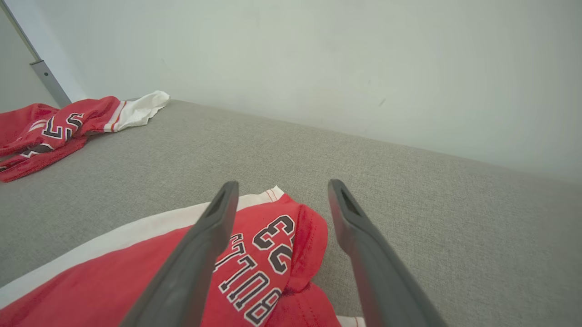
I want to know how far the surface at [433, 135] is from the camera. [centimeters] 42.9 centimeters
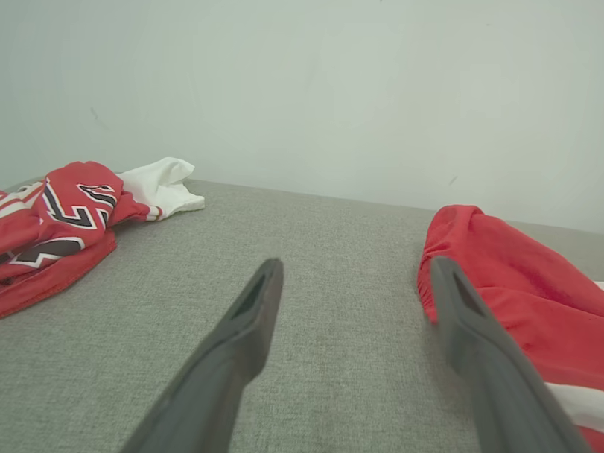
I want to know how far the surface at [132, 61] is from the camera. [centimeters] 55.6 centimeters
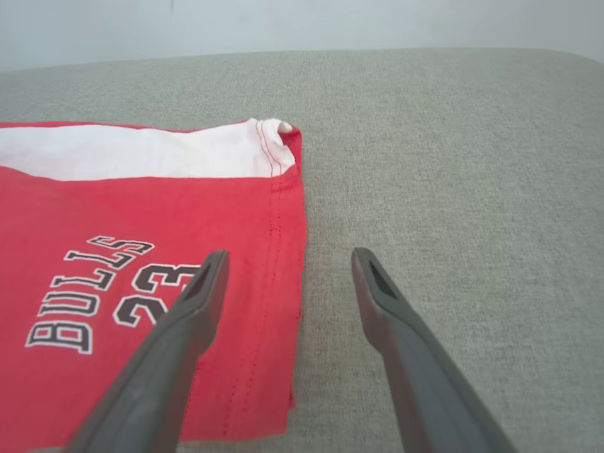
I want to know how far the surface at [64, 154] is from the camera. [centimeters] 17.6 centimeters
